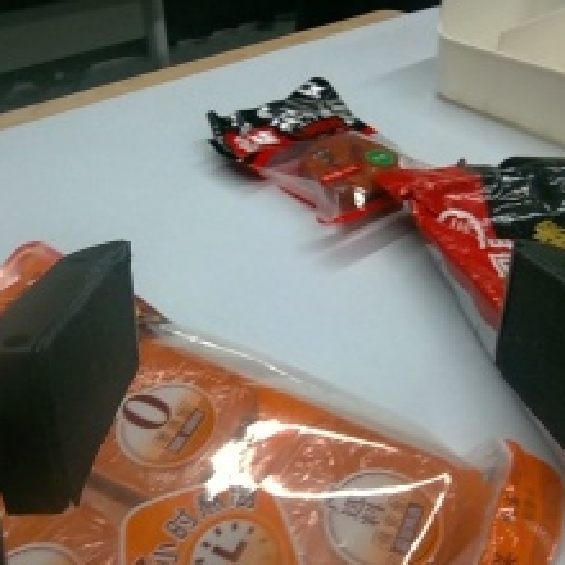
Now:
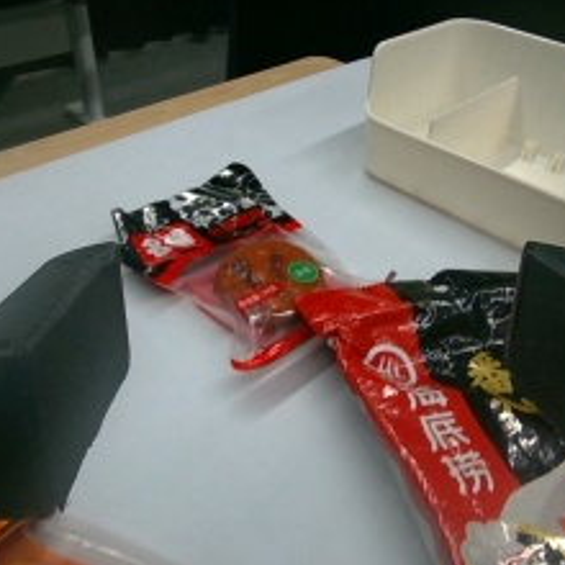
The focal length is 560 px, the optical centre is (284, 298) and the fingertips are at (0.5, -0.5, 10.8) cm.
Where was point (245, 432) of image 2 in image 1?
[330, 279]
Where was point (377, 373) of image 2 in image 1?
[448, 228]
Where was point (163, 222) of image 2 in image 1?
[251, 125]
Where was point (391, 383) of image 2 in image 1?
[461, 233]
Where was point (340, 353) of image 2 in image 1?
[415, 212]
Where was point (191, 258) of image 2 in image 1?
[278, 150]
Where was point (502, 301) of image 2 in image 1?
out of view
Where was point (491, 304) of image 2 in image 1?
[558, 181]
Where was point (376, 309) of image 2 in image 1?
[447, 179]
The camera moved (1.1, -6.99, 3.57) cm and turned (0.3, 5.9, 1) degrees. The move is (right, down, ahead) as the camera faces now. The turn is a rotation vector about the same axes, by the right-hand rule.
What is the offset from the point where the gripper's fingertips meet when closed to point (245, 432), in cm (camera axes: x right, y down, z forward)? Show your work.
Same point in image 1: (330, 279)
Lens distortion: small
Corrected for the turn = (330, 279) rotated by (-0.3, -5.9, -1) degrees = (272, 282)
Disparity in y = 282 − 432 = -150 px
Pixels from centre = 282 − 298 = -16 px
Depth = (focal length × move down − pixels from centre × move ahead) ÷ disparity = (560 × (-6.99) − (-16) × 3.57) ÷ (-150) = (-3914.4 − (-57.12)) ÷ (-150) = -3857.28 ÷ (-150) = 25.7 cm
Right of the camera = (x − centre x) × depth ÷ focal length = (245 − 284) × 25.7 ÷ 560 = -1.8 cm
Down from the camera = (y − centre y) × depth ÷ focal length = (432 − 298) × 25.7 ÷ 560 = 6.1 cm
Offset = (right, down, depth) − fingertips = (-1.8, 6.1, 25.7) − (0.5, -0.5, 10.8) = (-2.3, 6.6, 14.9) cm
Would closing now pinch that exact spot? no
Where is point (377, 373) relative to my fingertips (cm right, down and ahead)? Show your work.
Same point in image 1: (448, 228)
Lens distortion: small
Corrected for the turn = (448, 228) rotated by (-0.3, -5.9, -1) degrees = (386, 230)
Disparity in y = 230 − 373 = -143 px
Pixels from centre = 230 − 298 = -68 px
Depth = (focal length × move down − pixels from centre × move ahead) ÷ disparity = (560 × (-6.99) − (-68) × 3.57) ÷ (-143) = (-3914.4 − (-242.76)) ÷ (-143) = -3671.64 ÷ (-143) = 25.7 cm
Right of the camera = (x − centre x) × depth ÷ focal length = (377 − 284) × 25.7 ÷ 560 = 4.3 cm
Down from the camera = (y − centre y) × depth ÷ focal length = (373 − 298) × 25.7 ÷ 560 = 3.4 cm
Offset = (right, down, depth) − fingertips = (4.3, 3.4, 25.7) − (0.5, -0.5, 10.8) = (3.8, 3.9, 14.9) cm
Would closing now pinch that exact spot? no
